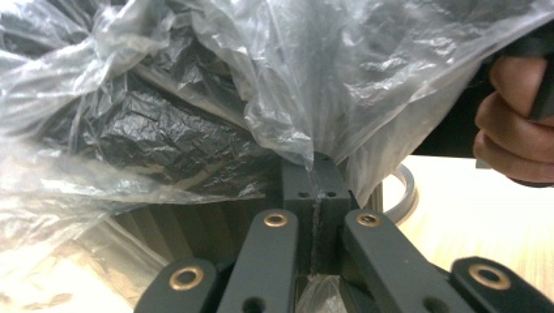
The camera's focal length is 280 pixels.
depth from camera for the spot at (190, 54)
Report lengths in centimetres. approx. 9.5 cm
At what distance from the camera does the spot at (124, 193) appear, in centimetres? approx. 11.1 cm
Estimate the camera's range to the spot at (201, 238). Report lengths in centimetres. approx. 14.7 cm
